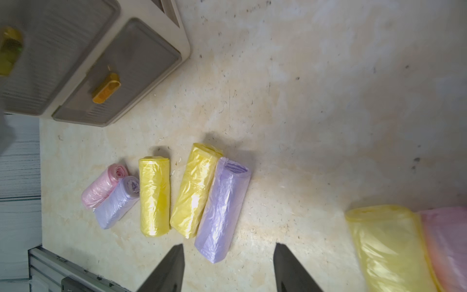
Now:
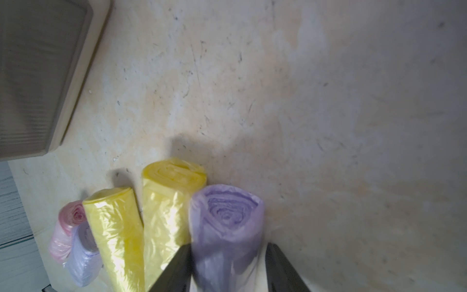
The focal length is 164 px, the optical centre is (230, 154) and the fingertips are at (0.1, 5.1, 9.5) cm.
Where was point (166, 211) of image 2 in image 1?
[203, 164]
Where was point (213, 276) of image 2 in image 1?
[223, 196]
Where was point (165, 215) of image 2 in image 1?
[202, 167]
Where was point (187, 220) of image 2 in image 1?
[214, 171]
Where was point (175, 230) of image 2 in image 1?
[205, 176]
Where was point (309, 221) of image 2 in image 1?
[270, 182]
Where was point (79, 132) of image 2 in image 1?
[135, 117]
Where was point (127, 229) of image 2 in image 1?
[163, 182]
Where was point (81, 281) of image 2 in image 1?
[106, 222]
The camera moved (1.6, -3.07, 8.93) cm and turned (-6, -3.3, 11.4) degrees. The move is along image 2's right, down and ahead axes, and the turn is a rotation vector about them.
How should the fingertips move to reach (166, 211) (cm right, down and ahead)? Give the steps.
Match in image 1: (203, 164)
Lens distortion: small
Corrected for the turn = (203, 164) rotated by (6, 3.3, -11.4) degrees = (213, 151)
Parallax in y = 151 - 211 = -60 px
Pixels from centre = 151 - 154 = -3 px
Depth = (focal length × move down - pixels from centre × move ahead) / parallax = (164 × (-3.07) - (-3) × 8.93) / (-60) = (-503.48 - (-26.79)) / (-60) = -476.69 / (-60) = 7.9 cm
Right of the camera ≈ -3.1 cm
Down from the camera ≈ 2.6 cm
Offset = (right, down, depth) - fingertips = (-3.1, 2.6, 7.9) - (0.1, 5.1, 9.5) = (-3.2, -2.5, -1.6) cm
Is that point where the fingertips would close? no
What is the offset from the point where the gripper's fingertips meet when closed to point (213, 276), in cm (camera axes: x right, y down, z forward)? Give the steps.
Match in image 1: (223, 196)
Lens distortion: small
Corrected for the turn = (223, 196) rotated by (6, 3.3, -11.4) degrees = (239, 178)
Parallax in y = 178 - 276 = -98 px
Pixels from centre = 178 - 154 = 24 px
Depth = (focal length × move down - pixels from centre × move ahead) / parallax = (164 × (-3.07) - 24 × 8.93) / (-98) = (-503.48 - 214.32) / (-98) = -717.8 / (-98) = 7.3 cm
Right of the camera ≈ -0.8 cm
Down from the camera ≈ 5.1 cm
Offset = (right, down, depth) - fingertips = (-0.8, 5.1, 7.3) - (0.1, 5.1, 9.5) = (-0.9, 0.0, -2.2) cm
Is that point where the fingertips would close? yes
